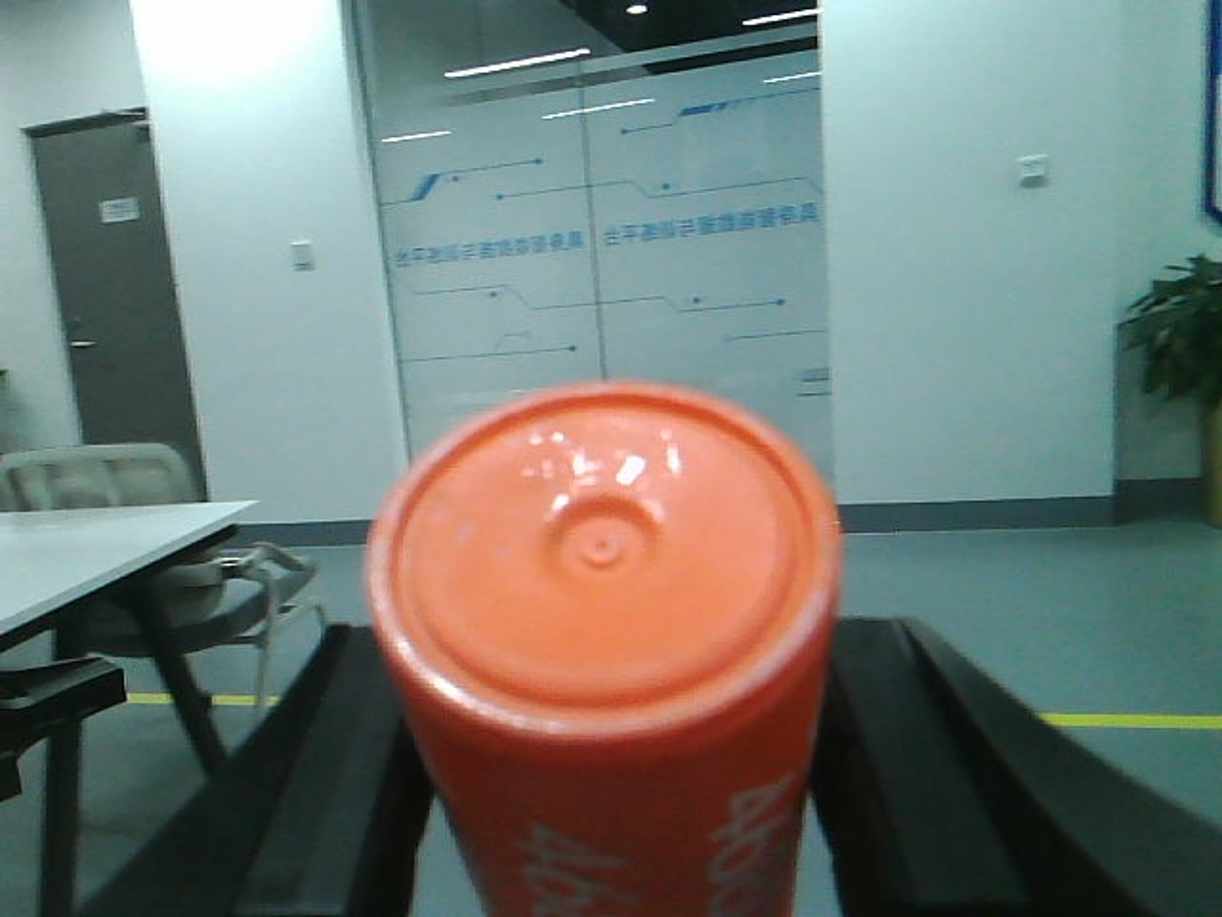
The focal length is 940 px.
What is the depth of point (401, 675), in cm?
8.3
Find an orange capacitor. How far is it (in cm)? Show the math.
Location: (602, 631)
Opposite edges: (380, 650), (829, 650)
Size in the image = 829 - 380 = 449 px
Actual size ≈ 3.9 cm
Distance = focal length × actual size / size in the image = 940 × 3.9 / 449 = 8.2 cm
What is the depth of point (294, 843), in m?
0.079
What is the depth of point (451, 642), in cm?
8.3
